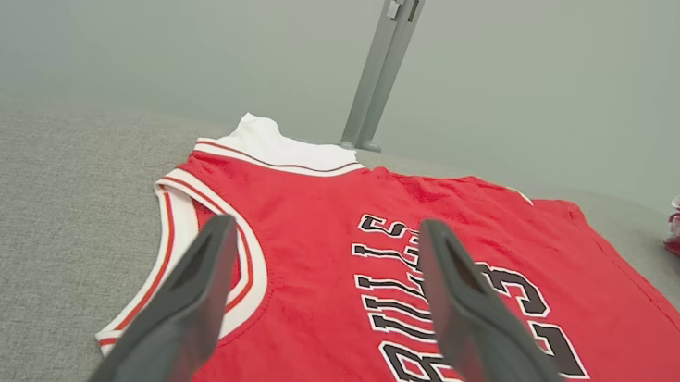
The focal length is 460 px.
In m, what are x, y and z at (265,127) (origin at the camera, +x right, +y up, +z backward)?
(-0.074, 0.064, -0.449)

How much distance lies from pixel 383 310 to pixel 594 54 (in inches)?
30.39

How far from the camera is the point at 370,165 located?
0.463 metres

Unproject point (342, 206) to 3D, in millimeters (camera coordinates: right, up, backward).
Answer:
(2, -12, -349)

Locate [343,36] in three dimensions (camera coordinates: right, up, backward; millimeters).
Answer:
(6, 242, -716)

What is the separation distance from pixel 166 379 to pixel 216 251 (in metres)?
0.028

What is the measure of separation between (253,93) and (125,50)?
20.1cm

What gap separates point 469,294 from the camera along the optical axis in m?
0.081

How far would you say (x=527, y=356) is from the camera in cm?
6.9

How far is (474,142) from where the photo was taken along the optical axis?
0.879 m

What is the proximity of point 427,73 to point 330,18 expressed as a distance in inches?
7.74

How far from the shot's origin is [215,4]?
0.652m

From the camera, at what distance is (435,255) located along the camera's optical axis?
9.2 centimetres

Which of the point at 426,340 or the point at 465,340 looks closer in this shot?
the point at 465,340

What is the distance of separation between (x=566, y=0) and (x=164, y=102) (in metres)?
0.678

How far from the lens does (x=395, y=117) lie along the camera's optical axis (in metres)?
0.818

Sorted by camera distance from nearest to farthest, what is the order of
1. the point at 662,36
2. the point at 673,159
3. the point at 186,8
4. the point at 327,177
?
the point at 327,177
the point at 186,8
the point at 662,36
the point at 673,159

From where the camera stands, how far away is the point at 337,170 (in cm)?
40.5

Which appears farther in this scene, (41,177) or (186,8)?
(186,8)

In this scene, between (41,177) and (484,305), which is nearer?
(484,305)

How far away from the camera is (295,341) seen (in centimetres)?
23.2

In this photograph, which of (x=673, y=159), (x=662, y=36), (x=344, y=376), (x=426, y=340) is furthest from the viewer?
(x=673, y=159)

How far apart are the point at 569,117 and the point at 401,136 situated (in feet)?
1.085
